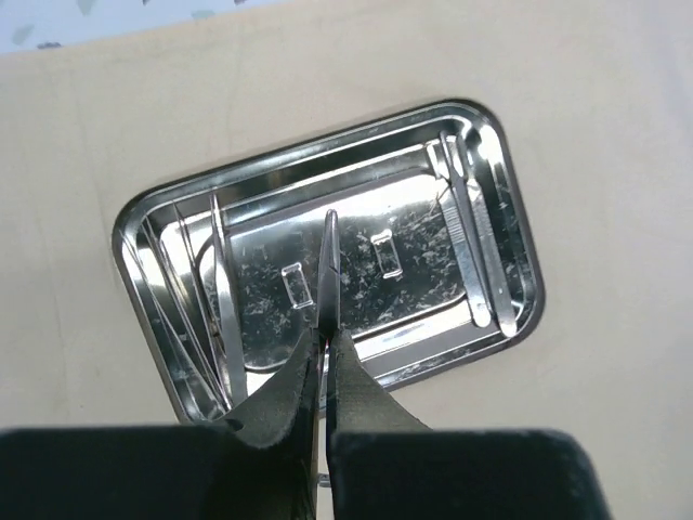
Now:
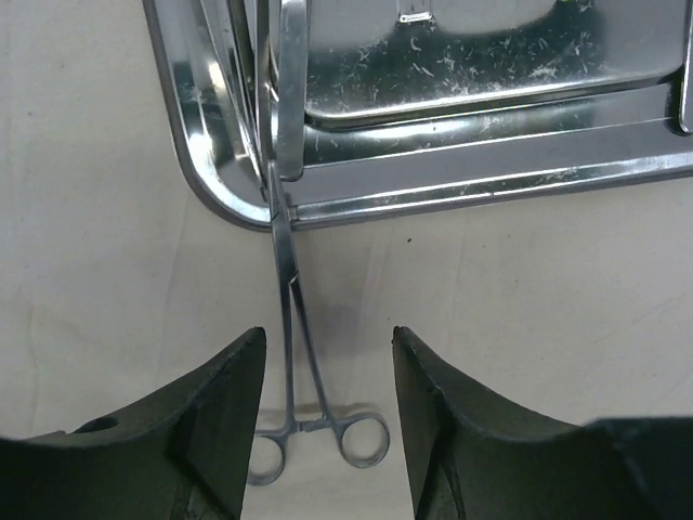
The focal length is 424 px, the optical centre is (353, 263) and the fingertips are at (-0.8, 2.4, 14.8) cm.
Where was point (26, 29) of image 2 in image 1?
[76, 358]
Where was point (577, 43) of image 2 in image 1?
[400, 297]
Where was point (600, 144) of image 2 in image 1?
[429, 346]
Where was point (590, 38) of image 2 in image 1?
[407, 293]
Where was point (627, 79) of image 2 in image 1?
[434, 308]
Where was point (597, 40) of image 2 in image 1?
[411, 293]
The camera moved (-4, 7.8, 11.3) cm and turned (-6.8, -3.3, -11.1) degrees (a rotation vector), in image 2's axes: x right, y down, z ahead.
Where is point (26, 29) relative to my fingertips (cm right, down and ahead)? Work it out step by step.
Same point in image 1: (76, 358)
Lens distortion: small
Without the rotation = (76, 358) rotated by (6.8, 3.3, 11.1) degrees = (105, 254)
Disparity in y = 254 − 29 = 225 px
Pixels from centre = 254 − 263 = -9 px
Depth = (focal length × move down − pixels from centre × move ahead) / disparity = (424 × 7.8 − (-9) × 11.3) / 225 = (3307.2 − (-101.7)) / 225 = 3408.9 / 225 = 15.2 cm
Right of the camera ≈ -11.9 cm
Down from the camera ≈ -8.5 cm
Offset = (right, down, depth) − fingertips = (-11.9, -8.5, 15.2) − (-0.8, 2.4, 14.8) = (-11.1, -10.9, 0.4) cm
Is that point where the fingertips would close? no
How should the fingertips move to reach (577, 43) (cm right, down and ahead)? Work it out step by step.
Same point in image 1: (400, 297)
Lens distortion: small
Without the rotation = (400, 297) rotated by (6.8, 3.3, 11.1) degrees = (422, 258)
Disparity in y = 258 − 43 = 215 px
Pixels from centre = 258 − 263 = -5 px
Depth = (focal length × move down − pixels from centre × move ahead) / disparity = (424 × 7.8 − (-5) × 11.3) / 215 = (3307.2 − (-56.5)) / 215 = 3363.7 / 215 = 15.6 cm
Right of the camera ≈ 8.3 cm
Down from the camera ≈ -8.2 cm
Offset = (right, down, depth) − fingertips = (8.3, -8.2, 15.6) − (-0.8, 2.4, 14.8) = (9.1, -10.6, 0.8) cm
Is that point where the fingertips would close? no
